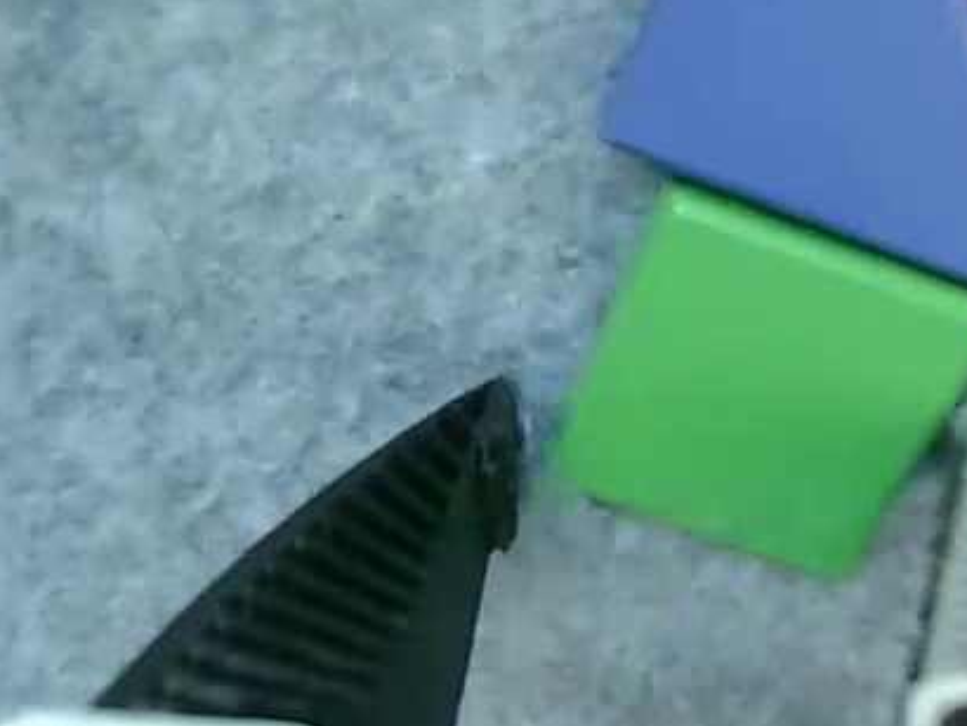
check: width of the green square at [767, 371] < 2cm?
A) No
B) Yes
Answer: A)
